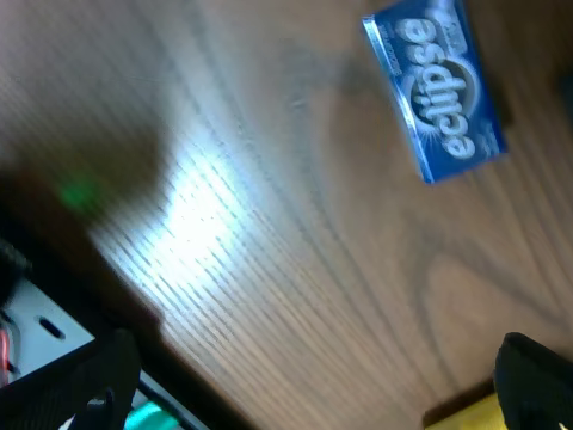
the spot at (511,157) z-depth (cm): 18.3
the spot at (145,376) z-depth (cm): 23.2
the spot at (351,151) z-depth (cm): 19.1
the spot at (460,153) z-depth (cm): 16.4
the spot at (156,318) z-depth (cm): 23.9
